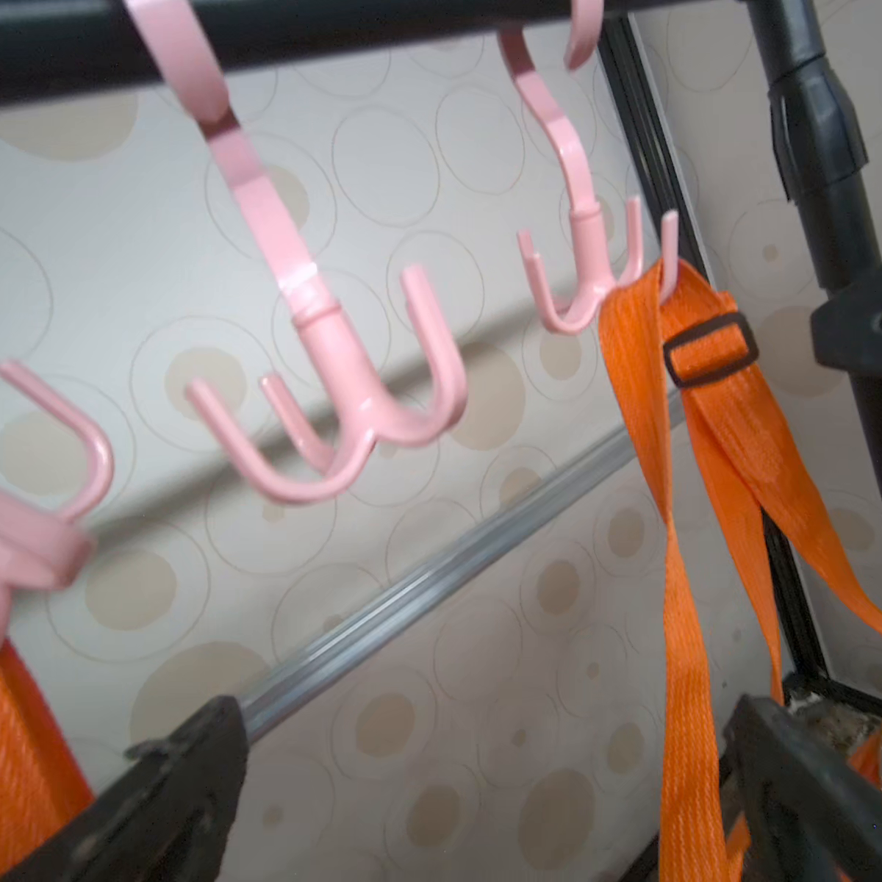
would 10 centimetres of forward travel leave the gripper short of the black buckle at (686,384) Yep.
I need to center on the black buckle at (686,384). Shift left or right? right
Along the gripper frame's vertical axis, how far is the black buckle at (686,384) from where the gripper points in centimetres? up: 1.5
